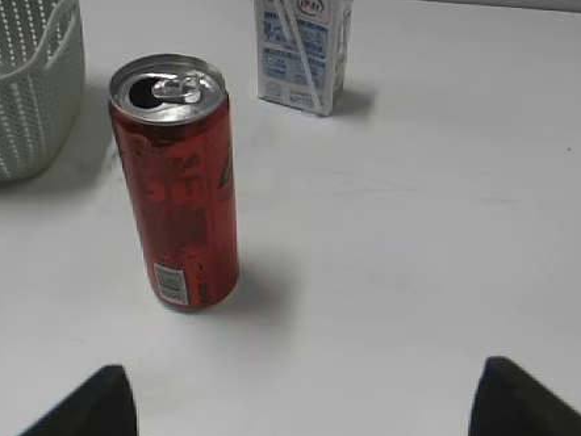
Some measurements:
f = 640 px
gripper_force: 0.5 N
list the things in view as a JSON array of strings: ["red drink can", "drink carton with straw", "woven-look basket", "white table", "dark gripper fingertips"]
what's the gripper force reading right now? 0.5 N
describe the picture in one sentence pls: An opened red drink can stands on a white surface, with part of a light basket at the left, a small carton with a straw behind, and two dark gripper tips at the bottom edge.
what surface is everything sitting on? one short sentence Everything is on a plain white tabletop.
What's the actual width across the cola at (x=182, y=187)? A rough figure will do. 5 cm
